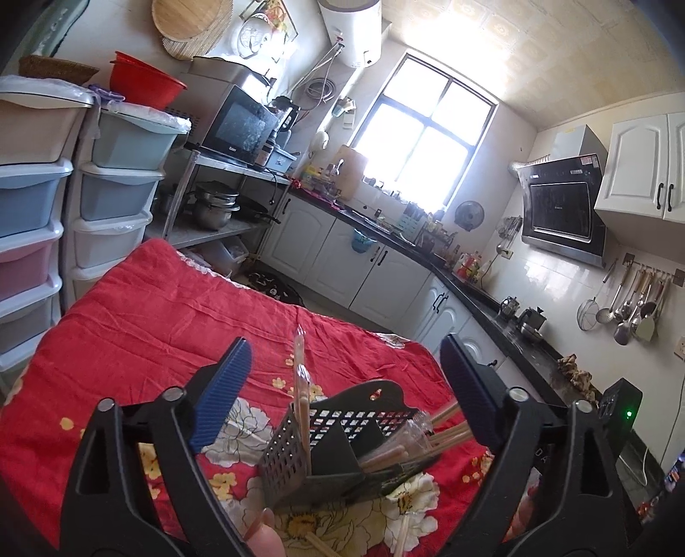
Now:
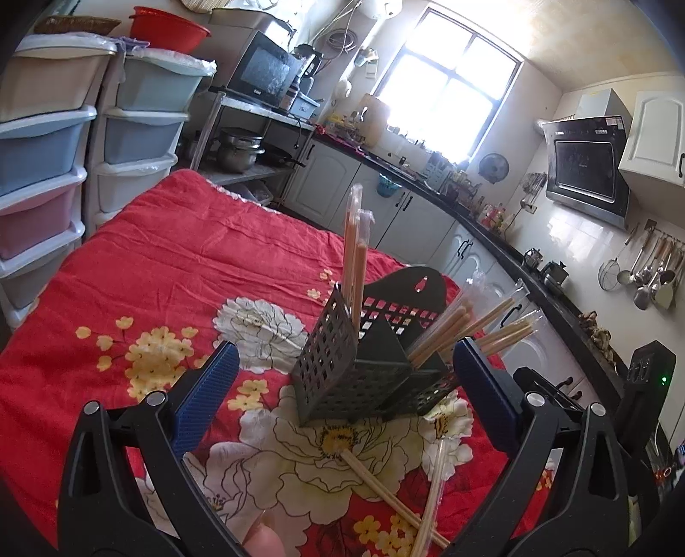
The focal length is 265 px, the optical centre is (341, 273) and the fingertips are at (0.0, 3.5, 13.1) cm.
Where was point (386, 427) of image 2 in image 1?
[348, 511]
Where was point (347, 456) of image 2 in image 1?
[311, 537]
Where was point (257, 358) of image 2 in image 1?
[225, 453]
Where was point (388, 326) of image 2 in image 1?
[344, 431]
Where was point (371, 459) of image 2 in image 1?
[333, 539]
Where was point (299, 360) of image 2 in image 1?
[264, 454]
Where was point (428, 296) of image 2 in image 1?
[383, 402]
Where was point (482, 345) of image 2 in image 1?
[439, 444]
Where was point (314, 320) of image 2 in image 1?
[278, 414]
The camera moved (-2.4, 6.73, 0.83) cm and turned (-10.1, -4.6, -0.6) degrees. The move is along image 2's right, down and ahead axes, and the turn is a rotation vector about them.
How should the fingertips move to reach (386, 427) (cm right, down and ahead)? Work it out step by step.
Match in image 1: (348, 511)
Lens distortion: too large to triangulate
Estimated depth ≈ 24.3 cm
Right of the camera ≈ 4.8 cm
Down from the camera ≈ 16.4 cm
Offset = (right, down, depth) − fingertips = (4.8, 16.4, 24.3) − (0.0, 3.5, 13.1) = (4.8, 12.9, 11.2) cm
Between the fingers? no
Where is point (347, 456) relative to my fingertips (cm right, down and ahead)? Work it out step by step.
Match in image 1: (311, 537)
Lens distortion: too large to triangulate
Estimated depth ≈ 20.1 cm
Right of the camera ≈ 0.5 cm
Down from the camera ≈ 16.9 cm
Offset = (right, down, depth) − fingertips = (0.5, 16.9, 20.1) − (0.0, 3.5, 13.1) = (0.5, 13.4, 7.0) cm
Between the fingers? no
